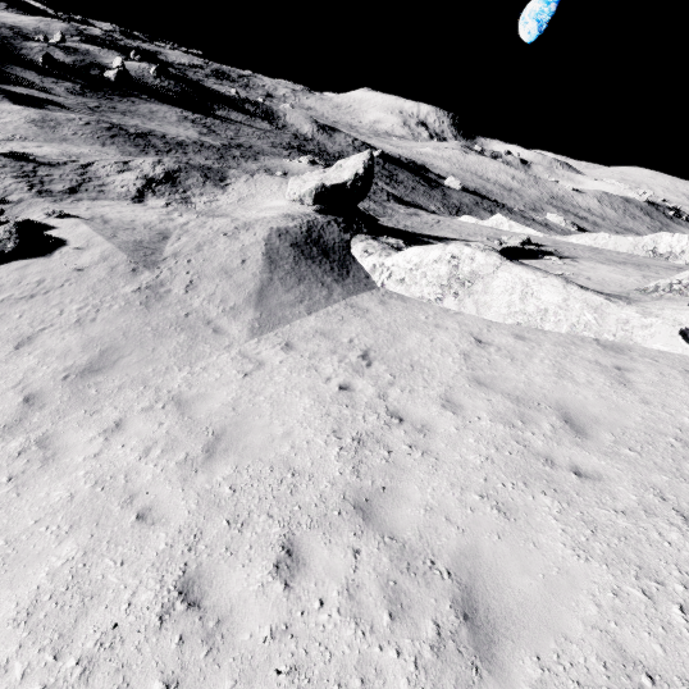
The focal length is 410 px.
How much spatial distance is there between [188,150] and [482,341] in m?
44.1

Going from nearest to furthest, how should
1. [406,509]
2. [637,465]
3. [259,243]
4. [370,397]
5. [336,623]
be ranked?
[336,623] → [406,509] → [637,465] → [370,397] → [259,243]

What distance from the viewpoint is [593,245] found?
3360 centimetres

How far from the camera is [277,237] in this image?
14.7 metres

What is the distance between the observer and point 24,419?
7.47 metres

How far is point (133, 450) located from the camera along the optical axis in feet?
22.1

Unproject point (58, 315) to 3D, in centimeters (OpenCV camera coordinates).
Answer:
(-725, -76, 1041)

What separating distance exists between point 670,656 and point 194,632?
4421mm

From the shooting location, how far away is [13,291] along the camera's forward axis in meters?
11.1

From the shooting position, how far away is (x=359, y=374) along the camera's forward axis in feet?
29.1

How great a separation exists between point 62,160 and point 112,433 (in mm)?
22766

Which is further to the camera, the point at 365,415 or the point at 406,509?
the point at 365,415

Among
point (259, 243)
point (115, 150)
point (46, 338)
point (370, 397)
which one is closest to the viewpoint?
point (370, 397)

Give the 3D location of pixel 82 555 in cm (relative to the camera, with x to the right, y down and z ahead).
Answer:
(-309, 247, 501)

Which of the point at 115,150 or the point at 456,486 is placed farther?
the point at 115,150

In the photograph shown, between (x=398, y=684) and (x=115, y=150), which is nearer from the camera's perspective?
(x=398, y=684)

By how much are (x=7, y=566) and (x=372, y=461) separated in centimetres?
462

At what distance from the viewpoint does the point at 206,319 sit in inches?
435

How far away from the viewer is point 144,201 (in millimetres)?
20656

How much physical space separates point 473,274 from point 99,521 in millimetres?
10781

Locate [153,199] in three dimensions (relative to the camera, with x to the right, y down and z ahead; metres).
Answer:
(-10.13, -7.76, 21.37)

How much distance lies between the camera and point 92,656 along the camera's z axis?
4.02 m

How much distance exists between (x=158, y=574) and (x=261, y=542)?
1.16 metres
